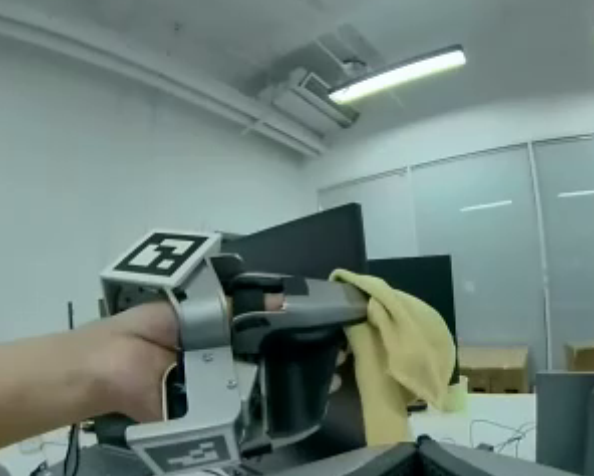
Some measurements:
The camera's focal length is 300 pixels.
Prompt: What is the depth value of the spot at (564,177)? A rough figure will do. Tell me briefly.
Response: The camera is 184 cm from the spot at (564,177).

Prompt: What is the distance between the spot at (316,165) and the spot at (328,33), measured point to point? A rough figure will do. Tell me briefly.
Response: Approximately 144 cm.

Prompt: Looking at this photo, is the spot at (237,179) or the spot at (316,165) farther from where the picture was taken? Tell me briefly.
Response: Probably the spot at (316,165).

Prompt: How far into the scene is the spot at (562,71), counting from the camera? A rough figure will do. Tell me briefly.
Response: Looks like 190 cm.

